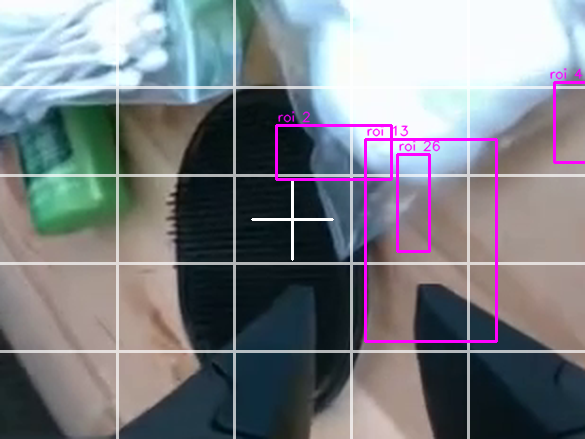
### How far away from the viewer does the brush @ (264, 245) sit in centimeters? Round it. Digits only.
18

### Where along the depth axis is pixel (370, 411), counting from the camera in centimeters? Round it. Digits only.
17

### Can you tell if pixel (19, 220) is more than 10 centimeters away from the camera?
yes

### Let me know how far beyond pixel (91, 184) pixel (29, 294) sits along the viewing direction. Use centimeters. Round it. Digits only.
6

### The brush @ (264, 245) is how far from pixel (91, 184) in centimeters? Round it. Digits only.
7

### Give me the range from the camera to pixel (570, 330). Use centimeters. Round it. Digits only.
14

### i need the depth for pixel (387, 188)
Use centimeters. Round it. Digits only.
13

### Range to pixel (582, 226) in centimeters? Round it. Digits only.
13

